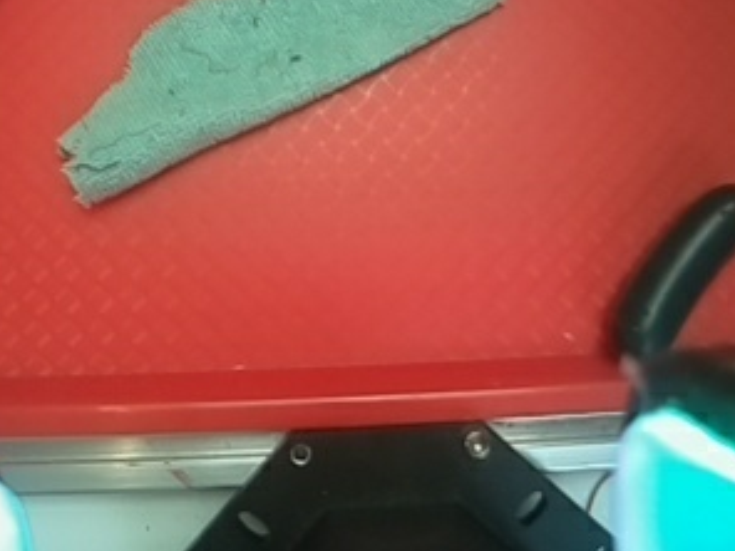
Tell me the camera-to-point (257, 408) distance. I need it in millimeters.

around 292 mm

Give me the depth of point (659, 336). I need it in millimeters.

around 302 mm

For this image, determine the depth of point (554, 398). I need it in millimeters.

around 299 mm

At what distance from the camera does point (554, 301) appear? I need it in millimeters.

around 315 mm

